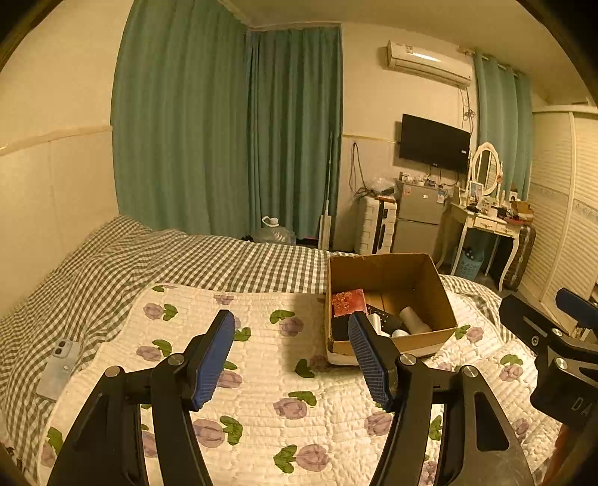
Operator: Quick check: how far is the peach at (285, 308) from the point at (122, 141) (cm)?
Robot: I'd need a view that shows the peach, and this one doesn't.
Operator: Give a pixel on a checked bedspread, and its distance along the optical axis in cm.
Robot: (157, 261), 55 cm
